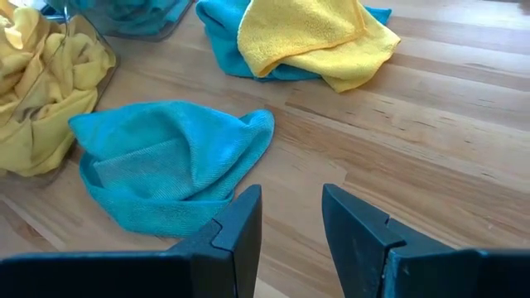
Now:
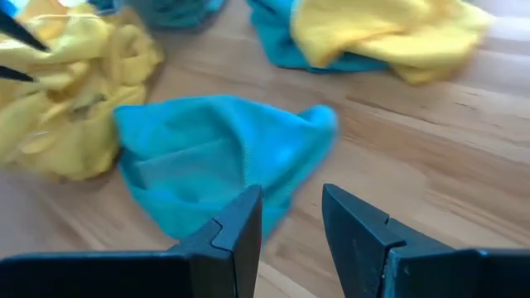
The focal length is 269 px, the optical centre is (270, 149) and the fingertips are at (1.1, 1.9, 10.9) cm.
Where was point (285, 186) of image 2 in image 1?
[227, 181]
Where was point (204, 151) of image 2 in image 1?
[155, 152]
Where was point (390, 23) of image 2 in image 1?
[320, 40]
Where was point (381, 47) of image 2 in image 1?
[312, 61]
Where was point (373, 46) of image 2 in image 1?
[306, 60]
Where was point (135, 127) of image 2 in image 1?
[93, 131]
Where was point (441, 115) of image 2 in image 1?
[362, 120]
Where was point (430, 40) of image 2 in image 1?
[352, 55]
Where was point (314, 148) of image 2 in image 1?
[252, 148]
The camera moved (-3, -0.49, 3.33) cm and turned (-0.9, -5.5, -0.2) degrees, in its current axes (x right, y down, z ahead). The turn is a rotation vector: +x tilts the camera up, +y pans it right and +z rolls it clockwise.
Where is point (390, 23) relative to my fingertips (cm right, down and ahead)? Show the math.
In image 1: (320, 40)
Lens distortion: small
With the camera's turn undone = (320, 40) rotated by (0.9, 5.5, 0.2) degrees = (348, 33)
Disparity in x = 348 − 390 = -42 px
Pixels from centre = 348 − 270 = 78 px
Depth = (focal length × move right − pixels from centre × move ahead) ÷ disparity = (269 × (-3) − 78 × 3.33) ÷ (-42) = (-807 − 259.74) ÷ (-42) = -1066.74 ÷ (-42) = 25.4 cm
Right of the camera = (x − centre x) × depth ÷ focal length = (390 − 270) × 25.4 ÷ 269 = 11.3 cm
Down from the camera = (y − centre y) × depth ÷ focal length = (23 − 149) × 25.4 ÷ 269 = -11.9 cm
From the fingertips = (right, down, depth) − fingertips = (11.3, -11.9, 25.4) − (1.1, 1.9, 10.9) = (10.2, -13.8, 14.5) cm
Between the fingers? no
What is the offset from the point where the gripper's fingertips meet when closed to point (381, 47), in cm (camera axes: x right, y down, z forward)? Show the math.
In image 1: (312, 61)
Lens distortion: small
With the camera's turn undone = (312, 61) rotated by (0.9, 5.5, 0.2) degrees = (340, 55)
Disparity in x = 340 − 381 = -41 px
Pixels from centre = 340 − 270 = 70 px
Depth = (focal length × move right − pixels from centre × move ahead) ÷ disparity = (269 × (-3) − 70 × 3.33) ÷ (-41) = (-807 − 233.1) ÷ (-41) = -1040.1 ÷ (-41) = 25.4 cm
Right of the camera = (x − centre x) × depth ÷ focal length = (381 − 270) × 25.4 ÷ 269 = 10.5 cm
Down from the camera = (y − centre y) × depth ÷ focal length = (47 − 149) × 25.4 ÷ 269 = -9.6 cm
From the fingertips = (right, down, depth) − fingertips = (10.5, -9.6, 25.4) − (1.1, 1.9, 10.9) = (9.4, -11.5, 14.5) cm
Between the fingers? no
